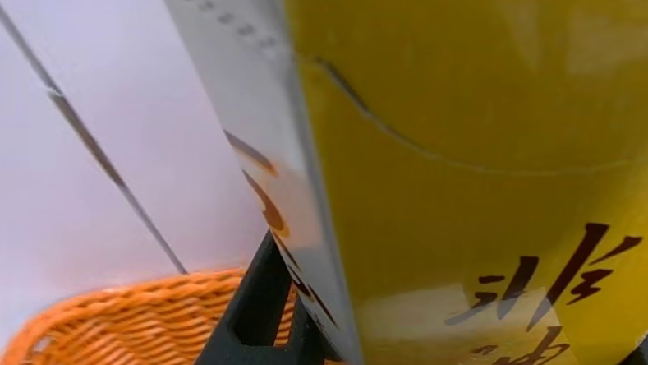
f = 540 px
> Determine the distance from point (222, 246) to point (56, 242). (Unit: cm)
My estimate is 7.8 cm.
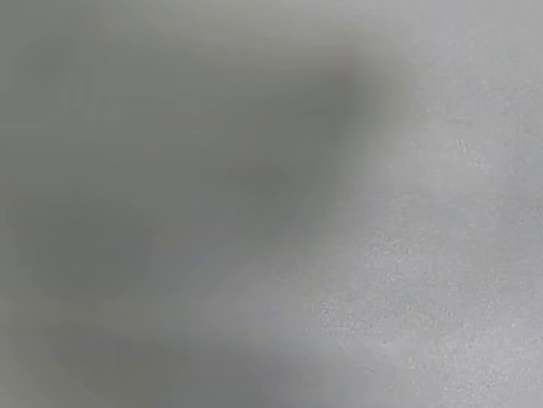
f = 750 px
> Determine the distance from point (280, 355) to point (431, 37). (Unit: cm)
My estimate is 9.7 cm.
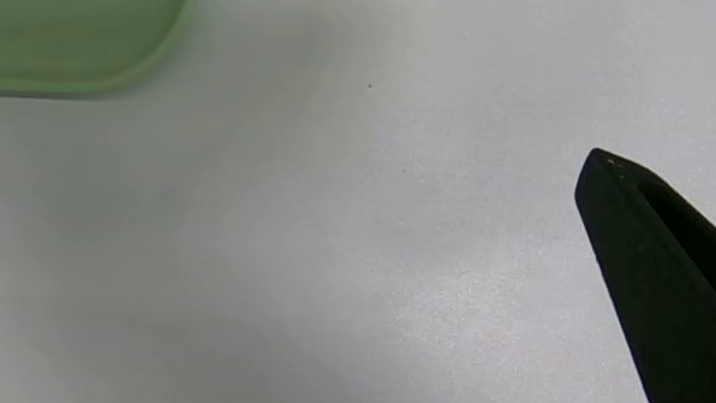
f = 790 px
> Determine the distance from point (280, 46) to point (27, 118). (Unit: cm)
My estimate is 8.1 cm.
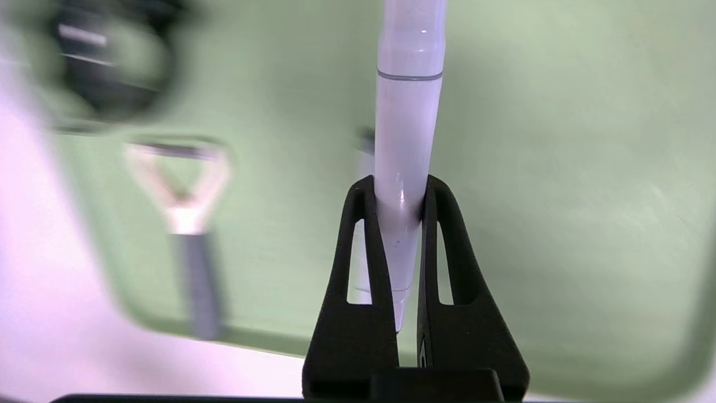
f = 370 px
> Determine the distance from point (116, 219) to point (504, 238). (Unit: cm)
My estimate is 26.9 cm.
